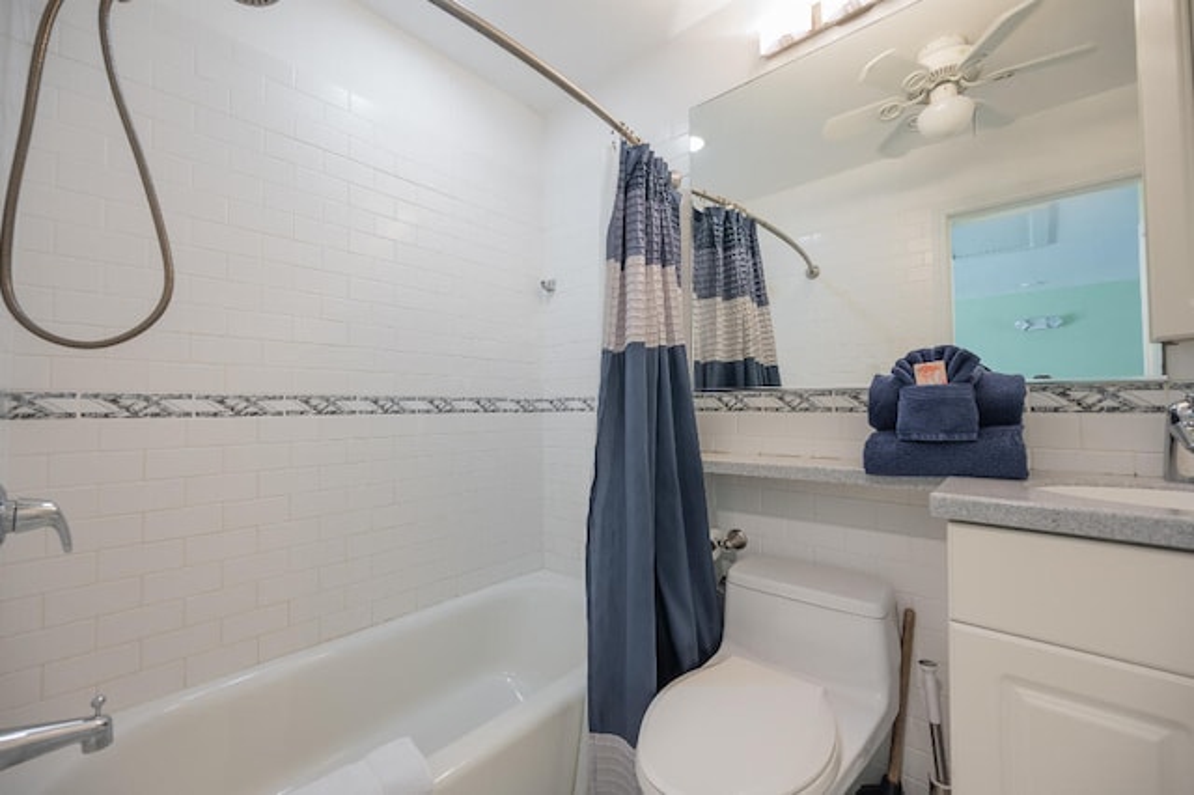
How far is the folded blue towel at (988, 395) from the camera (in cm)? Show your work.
Endpoints: (867, 401), (1026, 396)
True size ~ 36.1 cm
Size in the image = sqrt((1026 - 867)**2 + (401 - 396)**2) = 159 px
Focal length ~ 490 px
Depth = focal length * true size / size in the image = 490 * 36.1 / 159 = 111.3 cm
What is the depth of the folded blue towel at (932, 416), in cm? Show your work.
Endpoints: (896, 414), (979, 414)
True size ~ 18.8 cm
Size in the image = 979 - 896 = 83 px
Depth = focal length * true size / size in the image = 490 * 18.8 / 83 = 111.0 cm
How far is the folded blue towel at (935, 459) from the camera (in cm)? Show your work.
Endpoints: (862, 452), (1027, 452)
True size ~ 37.6 cm
Size in the image = 1027 - 862 = 165 px
Depth = focal length * true size / size in the image = 490 * 37.6 / 165 = 111.7 cm
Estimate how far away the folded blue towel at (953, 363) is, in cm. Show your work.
Endpoints: (891, 369), (986, 368)
True size ~ 24.2 cm
Size in the image = sqrt((986 - 891)**2 + (369 - 368)**2) = 95 px
Depth = focal length * true size / size in the image = 490 * 24.2 / 95 = 124.8 cm
